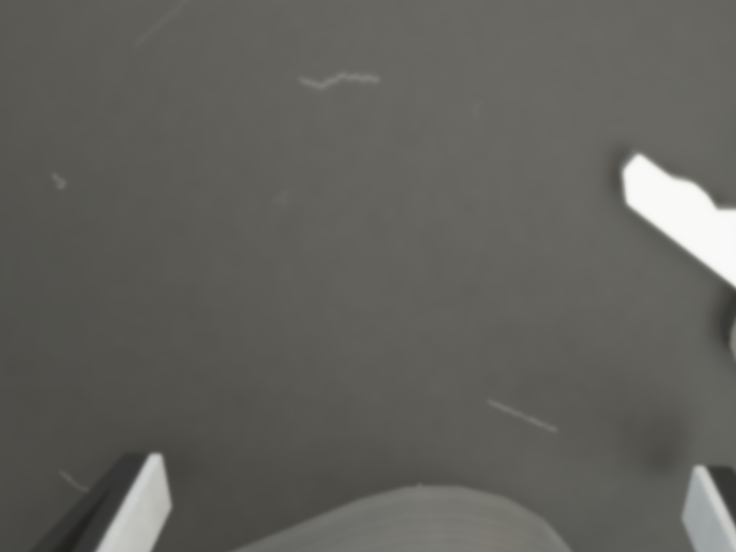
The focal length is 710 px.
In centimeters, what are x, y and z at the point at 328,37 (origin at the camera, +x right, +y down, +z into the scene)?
(-0.4, -2.7, 7.9)

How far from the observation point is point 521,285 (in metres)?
0.091

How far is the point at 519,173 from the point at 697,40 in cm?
2.5

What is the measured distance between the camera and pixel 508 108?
3.21 inches

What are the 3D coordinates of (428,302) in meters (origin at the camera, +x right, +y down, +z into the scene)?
(0.008, 0.004, 0.093)

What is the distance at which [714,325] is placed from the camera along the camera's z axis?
0.302ft

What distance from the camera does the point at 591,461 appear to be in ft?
0.338

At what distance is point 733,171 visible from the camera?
83 mm

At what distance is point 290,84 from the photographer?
8.2 cm

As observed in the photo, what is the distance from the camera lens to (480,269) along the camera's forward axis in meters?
0.091

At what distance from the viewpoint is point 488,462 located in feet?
0.342

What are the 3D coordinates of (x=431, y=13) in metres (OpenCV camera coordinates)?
(0.007, -0.029, 0.078)

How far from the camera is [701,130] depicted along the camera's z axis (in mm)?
81
